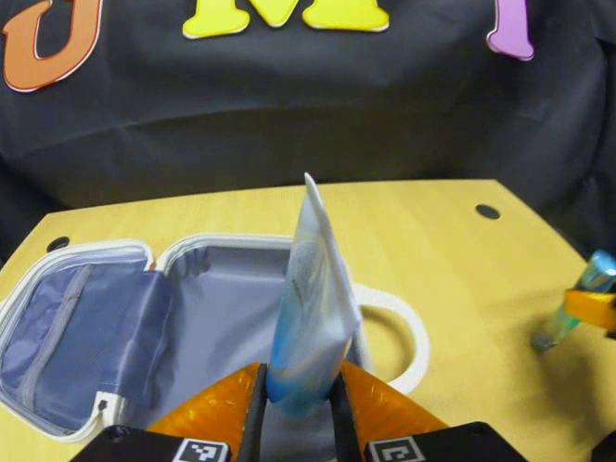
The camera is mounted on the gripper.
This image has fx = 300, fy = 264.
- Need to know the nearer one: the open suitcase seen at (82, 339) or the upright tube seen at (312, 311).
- the upright tube
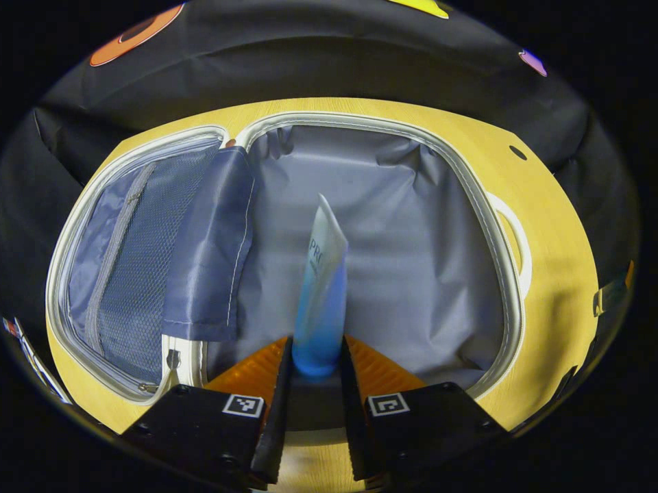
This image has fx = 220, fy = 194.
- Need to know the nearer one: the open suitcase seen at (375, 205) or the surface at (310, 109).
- the open suitcase seen at (375, 205)
